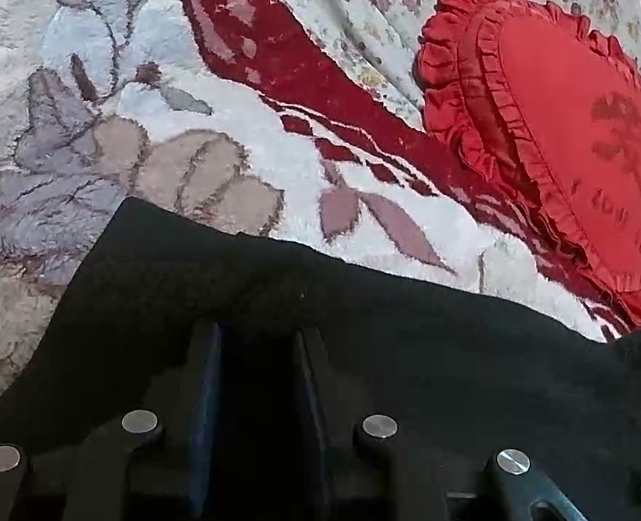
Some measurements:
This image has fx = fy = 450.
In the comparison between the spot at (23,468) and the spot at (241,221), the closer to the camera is the spot at (23,468).
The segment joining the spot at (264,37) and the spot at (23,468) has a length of 31.6cm.
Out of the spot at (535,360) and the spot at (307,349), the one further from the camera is the spot at (535,360).
